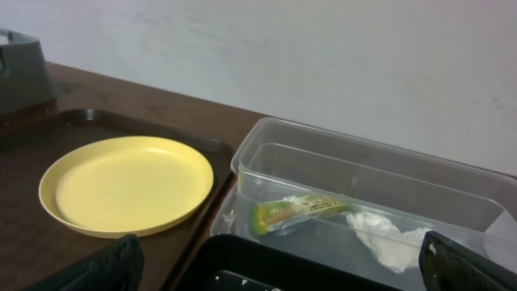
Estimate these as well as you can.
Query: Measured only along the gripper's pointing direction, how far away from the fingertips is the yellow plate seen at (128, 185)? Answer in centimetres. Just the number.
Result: 23
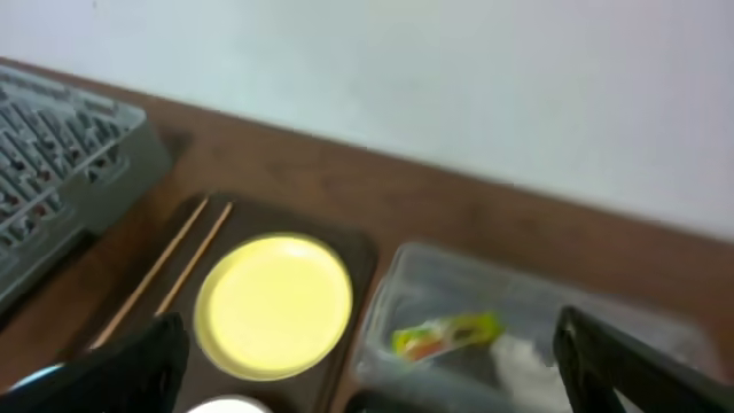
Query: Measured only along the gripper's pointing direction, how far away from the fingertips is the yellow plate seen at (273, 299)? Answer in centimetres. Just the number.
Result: 31
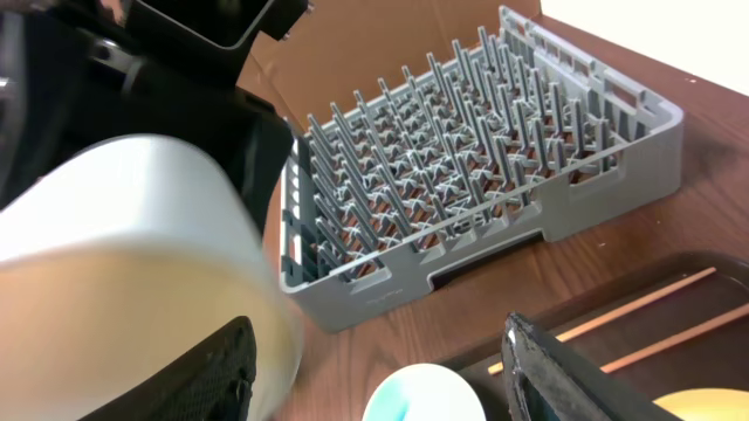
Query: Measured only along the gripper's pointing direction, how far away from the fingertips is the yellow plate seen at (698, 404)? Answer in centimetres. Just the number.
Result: 14
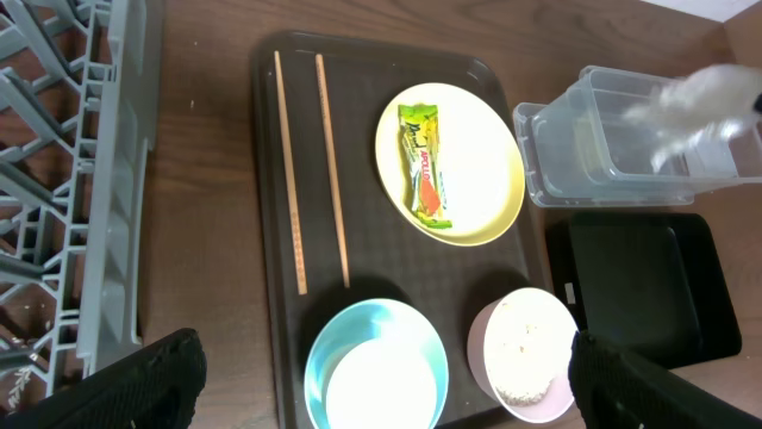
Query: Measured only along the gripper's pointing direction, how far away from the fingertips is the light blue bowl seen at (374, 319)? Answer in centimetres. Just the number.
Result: 17
